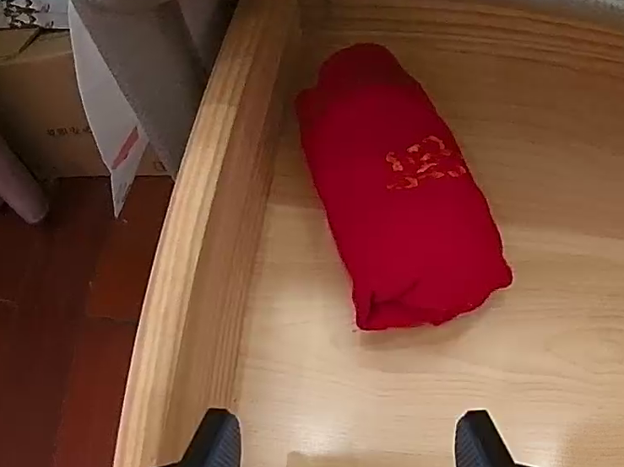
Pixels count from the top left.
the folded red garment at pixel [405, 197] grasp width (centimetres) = 6.3
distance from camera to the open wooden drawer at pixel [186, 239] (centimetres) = 16.6
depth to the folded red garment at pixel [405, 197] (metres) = 0.195
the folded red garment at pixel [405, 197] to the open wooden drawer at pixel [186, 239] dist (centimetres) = 8.3
